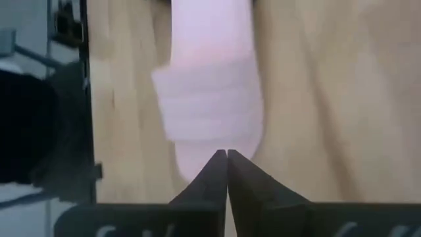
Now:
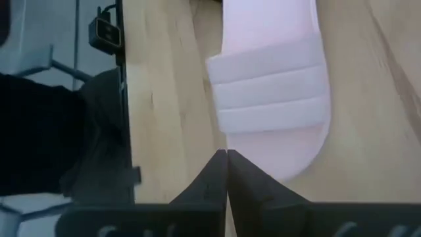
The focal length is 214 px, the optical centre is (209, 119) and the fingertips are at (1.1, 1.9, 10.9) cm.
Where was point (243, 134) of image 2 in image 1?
[188, 141]
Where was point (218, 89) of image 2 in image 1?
[163, 102]
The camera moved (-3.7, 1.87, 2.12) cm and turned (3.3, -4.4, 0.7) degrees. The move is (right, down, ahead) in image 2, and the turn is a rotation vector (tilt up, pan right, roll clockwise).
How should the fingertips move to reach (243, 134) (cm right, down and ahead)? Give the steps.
Same point in image 1: (188, 141)
Lens distortion: small
With the camera's turn undone = (188, 141) rotated by (-3.3, 4.4, -0.7) degrees = (205, 154)
Shift in x = 205 - 243 = -38 px
Pixels from centre = 205 - 209 = -4 px
Depth = (focal length * move right - pixels from centre * move ahead) / shift = (214 * (-3.7) - (-4) * 2.12) / (-38) = (-791.8 - (-8.48)) / (-38) = -783.32 / (-38) = 20.6 cm
Right of the camera = (x - centre x) * depth / focal length = (243 - 209) * 20.6 / 214 = 3.3 cm
Down from the camera = (y - centre y) * depth / focal length = (134 - 119) * 20.6 / 214 = 1.4 cm
From the fingertips = (right, down, depth) - fingertips = (3.3, 1.4, 20.6) - (1.1, 1.9, 10.9) = (2.2, -0.5, 9.7) cm
Between the fingers? no
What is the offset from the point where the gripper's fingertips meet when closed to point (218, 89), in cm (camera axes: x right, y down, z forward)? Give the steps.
Same point in image 1: (163, 102)
Lens distortion: small
With the camera's turn undone = (163, 102) rotated by (-3.3, 4.4, -0.7) degrees = (180, 115)
Shift in x = 180 - 218 = -38 px
Pixels from centre = 180 - 209 = -29 px
Depth = (focal length * move right - pixels from centre * move ahead) / shift = (214 * (-3.7) - (-29) * 2.12) / (-38) = (-791.8 - (-61.48)) / (-38) = -730.32 / (-38) = 19.2 cm
Right of the camera = (x - centre x) * depth / focal length = (218 - 209) * 19.2 / 214 = 0.8 cm
Down from the camera = (y - centre y) * depth / focal length = (89 - 119) * 19.2 / 214 = -2.7 cm
From the fingertips = (right, down, depth) - fingertips = (0.8, -2.7, 19.2) - (1.1, 1.9, 10.9) = (-0.3, -4.6, 8.3) cm
Between the fingers? no
